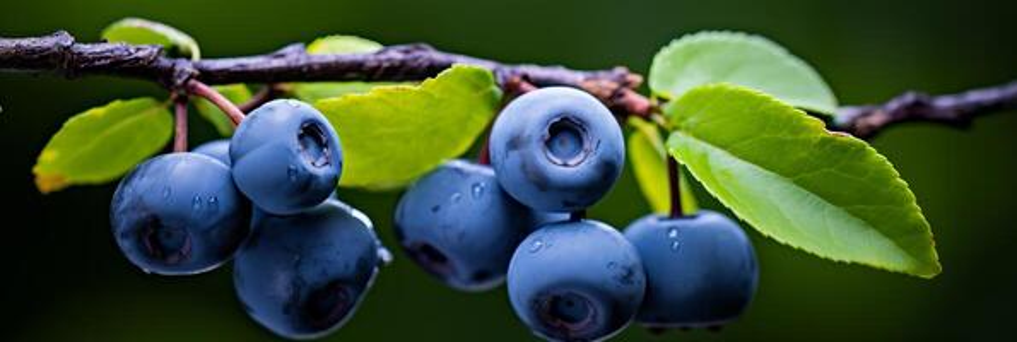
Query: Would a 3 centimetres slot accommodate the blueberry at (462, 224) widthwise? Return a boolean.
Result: True
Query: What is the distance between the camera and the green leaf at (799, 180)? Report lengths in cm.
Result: 16.5 centimetres.
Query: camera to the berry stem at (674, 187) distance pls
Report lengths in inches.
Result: 7.3 inches.
